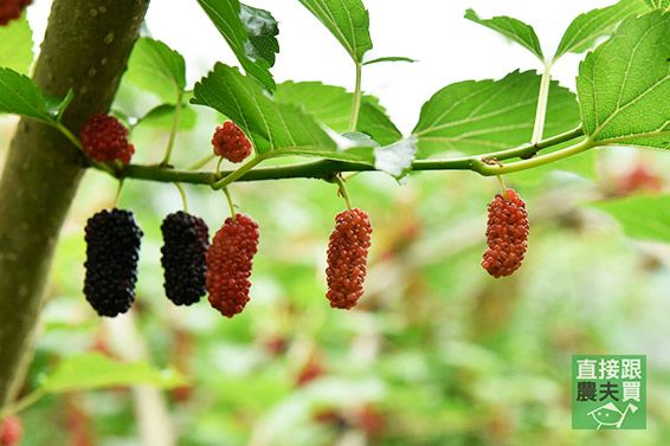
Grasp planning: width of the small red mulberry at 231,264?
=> The small red mulberry at 231,264 has a width of 1.2 cm.
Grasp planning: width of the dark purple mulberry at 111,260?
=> The dark purple mulberry at 111,260 has a width of 1.5 cm.
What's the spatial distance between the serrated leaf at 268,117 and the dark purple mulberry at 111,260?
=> Measured in 3D, the distance from the serrated leaf at 268,117 to the dark purple mulberry at 111,260 is 7.5 cm.
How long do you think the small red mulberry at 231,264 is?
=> The longest visible dimension of the small red mulberry at 231,264 is 2.9 cm.
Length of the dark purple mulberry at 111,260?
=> Taking its longest dimension, the dark purple mulberry at 111,260 measures about 3.1 cm.
